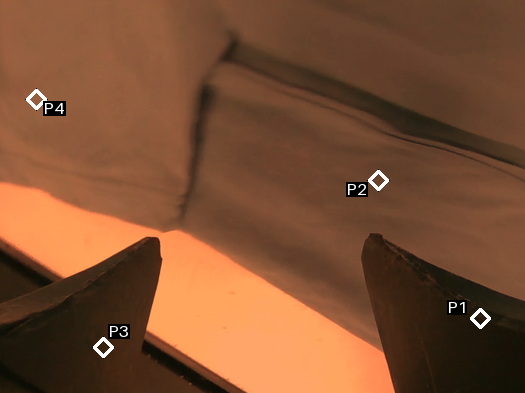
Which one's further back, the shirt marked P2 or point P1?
shirt marked P2
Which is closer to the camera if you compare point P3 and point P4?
point P3
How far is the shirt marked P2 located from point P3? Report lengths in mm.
142
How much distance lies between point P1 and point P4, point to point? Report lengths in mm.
269
